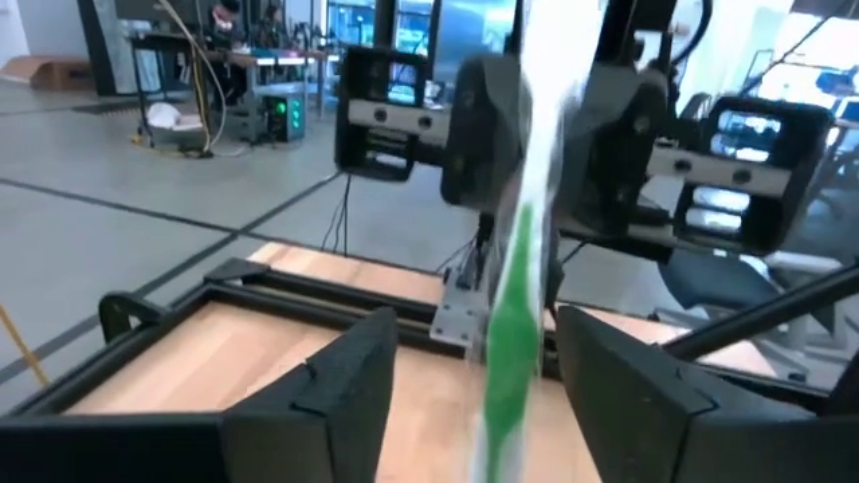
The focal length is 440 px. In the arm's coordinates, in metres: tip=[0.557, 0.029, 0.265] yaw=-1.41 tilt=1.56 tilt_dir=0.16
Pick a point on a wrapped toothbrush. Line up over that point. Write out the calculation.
Wrapped toothbrush: pixel (517, 287)
Going straight down, the gripper lands: below the image
Gap right in the image ≈ 0.004 m
Gap up in the image ≈ -0.019 m, ignoring height (the point only appears above the landing spot because of the viewpoint)
Image right, in the arm's axes = (cos(yaw), sin(yaw)) = (cos(-1.41), sin(-1.41)) = (0.160, -0.987)
Image up, in the arm's axes = (-sin(yaw), cos(yaw)) = (0.987, 0.160)
Move = gap right × image right + gap up × image up = 0.004 × (0.160, -0.987) + (-0.019) × (0.987, 0.160) = (-0.018, -0.007) m
New position = tip + move = (0.557, 0.029) + (-0.018, -0.007) = (0.539, 0.022) m
Length of the move = √((-0.018)² + (-0.007)²) = 0.019 m
Lined up before the move (within 0.02 m)? 0.019 < 0.02, so yes
